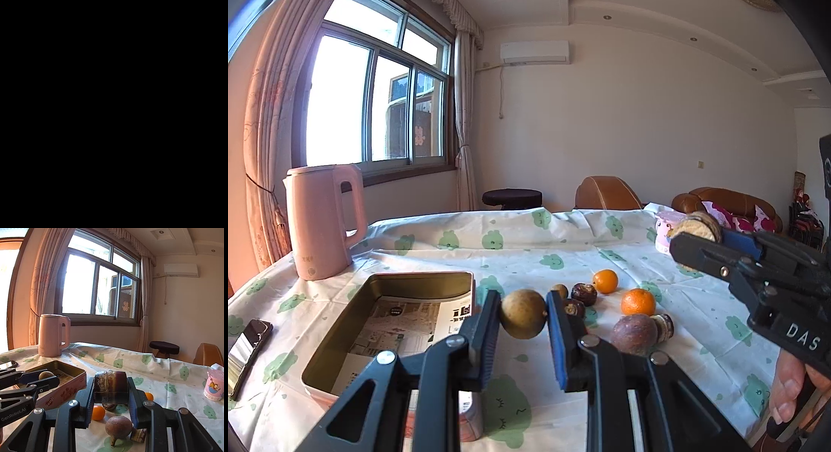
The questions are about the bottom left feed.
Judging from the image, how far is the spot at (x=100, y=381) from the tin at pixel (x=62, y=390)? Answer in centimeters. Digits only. 20.4
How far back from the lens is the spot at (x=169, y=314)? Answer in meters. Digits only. 2.323
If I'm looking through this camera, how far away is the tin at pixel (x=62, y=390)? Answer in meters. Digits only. 0.247
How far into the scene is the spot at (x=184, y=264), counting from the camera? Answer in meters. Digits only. 1.804
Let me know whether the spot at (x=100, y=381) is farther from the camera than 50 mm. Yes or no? Yes.
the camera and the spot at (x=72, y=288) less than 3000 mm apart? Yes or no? Yes.
